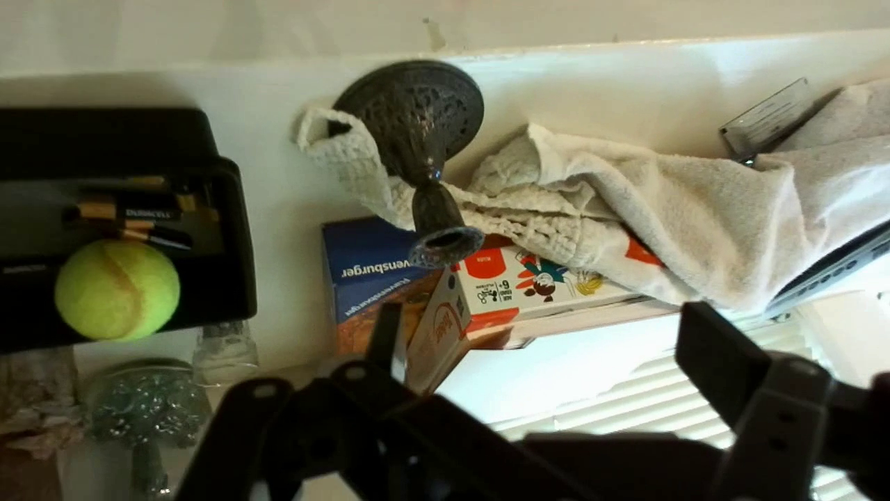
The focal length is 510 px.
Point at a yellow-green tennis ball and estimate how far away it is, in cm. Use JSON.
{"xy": [116, 289], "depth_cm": 28.2}
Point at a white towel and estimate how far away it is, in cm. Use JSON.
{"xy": [696, 202], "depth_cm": 37.2}
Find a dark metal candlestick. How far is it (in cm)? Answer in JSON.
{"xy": [418, 112], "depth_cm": 27.8}
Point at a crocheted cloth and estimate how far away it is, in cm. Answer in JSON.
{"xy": [543, 226], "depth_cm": 33.9}
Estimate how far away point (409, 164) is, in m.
0.281
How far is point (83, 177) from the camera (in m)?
0.208
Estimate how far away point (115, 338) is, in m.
0.294
